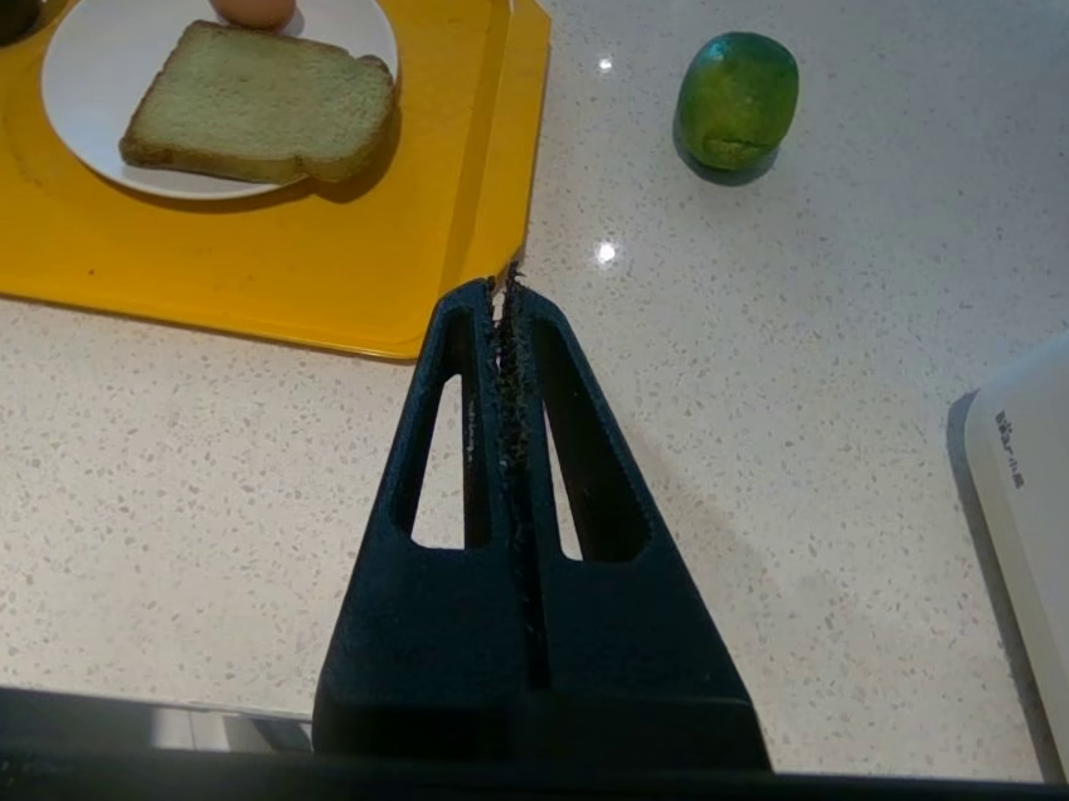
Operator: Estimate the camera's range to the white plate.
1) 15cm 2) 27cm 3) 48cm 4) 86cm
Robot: 3
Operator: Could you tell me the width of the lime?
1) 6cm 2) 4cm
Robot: 1
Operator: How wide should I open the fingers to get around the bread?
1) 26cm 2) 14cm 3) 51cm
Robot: 2
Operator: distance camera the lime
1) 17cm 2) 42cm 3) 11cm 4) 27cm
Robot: 2
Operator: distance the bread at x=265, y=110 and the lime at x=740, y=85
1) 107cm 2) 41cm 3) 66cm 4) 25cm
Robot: 4
